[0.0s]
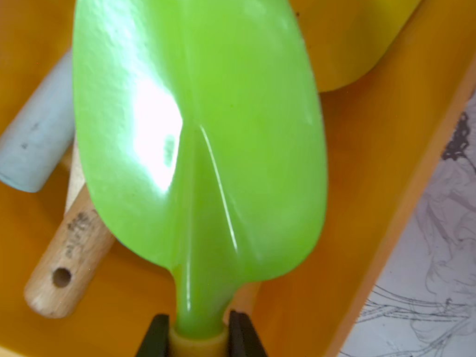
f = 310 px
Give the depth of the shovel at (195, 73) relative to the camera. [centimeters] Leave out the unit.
7.1

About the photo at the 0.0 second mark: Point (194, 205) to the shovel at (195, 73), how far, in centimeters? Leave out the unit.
3.0

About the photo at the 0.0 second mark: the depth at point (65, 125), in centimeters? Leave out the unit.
12.5

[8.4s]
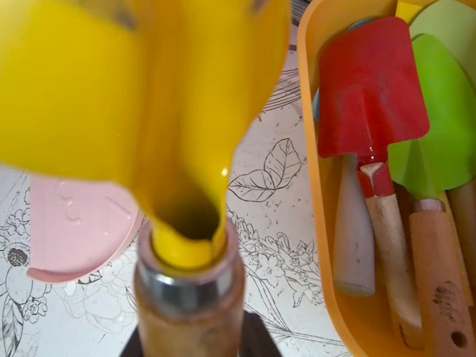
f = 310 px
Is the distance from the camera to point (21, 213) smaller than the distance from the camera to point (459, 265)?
No

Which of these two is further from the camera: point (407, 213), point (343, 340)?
point (407, 213)

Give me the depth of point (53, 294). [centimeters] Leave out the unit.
27.0

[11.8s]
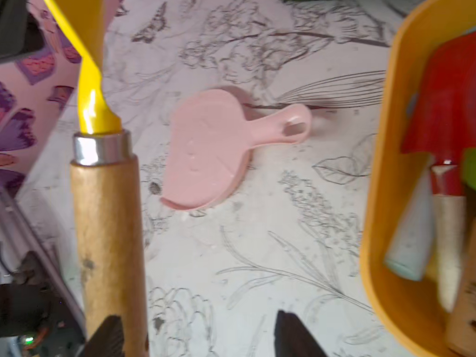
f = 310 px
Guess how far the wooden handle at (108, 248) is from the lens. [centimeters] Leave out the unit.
9.8

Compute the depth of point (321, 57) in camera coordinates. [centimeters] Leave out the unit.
35.5

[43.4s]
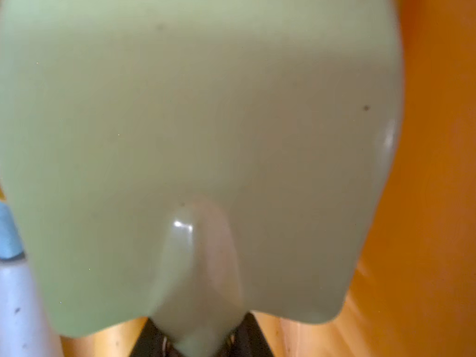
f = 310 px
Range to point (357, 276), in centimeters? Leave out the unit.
10.6

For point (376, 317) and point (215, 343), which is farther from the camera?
point (376, 317)

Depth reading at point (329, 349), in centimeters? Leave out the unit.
13.2

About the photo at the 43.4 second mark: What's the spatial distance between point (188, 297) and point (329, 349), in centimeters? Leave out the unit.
8.5

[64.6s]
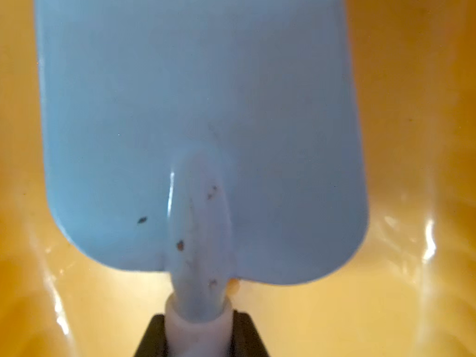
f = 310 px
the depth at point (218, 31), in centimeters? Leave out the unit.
6.8

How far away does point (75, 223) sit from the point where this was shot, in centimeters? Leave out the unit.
6.9

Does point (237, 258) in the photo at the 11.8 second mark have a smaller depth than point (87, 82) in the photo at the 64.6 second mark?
No

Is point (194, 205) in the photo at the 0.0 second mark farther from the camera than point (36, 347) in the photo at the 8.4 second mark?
No

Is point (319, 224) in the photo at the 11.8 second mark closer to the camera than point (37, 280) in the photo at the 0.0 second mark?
No

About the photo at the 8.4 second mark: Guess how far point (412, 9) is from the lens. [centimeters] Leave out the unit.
24.9

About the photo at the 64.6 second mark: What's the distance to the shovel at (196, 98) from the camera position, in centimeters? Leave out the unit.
6.9

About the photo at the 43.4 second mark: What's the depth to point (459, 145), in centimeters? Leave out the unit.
6.6

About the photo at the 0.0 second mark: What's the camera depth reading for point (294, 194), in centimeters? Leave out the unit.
8.2

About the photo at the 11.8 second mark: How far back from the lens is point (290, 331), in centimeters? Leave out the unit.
8.9

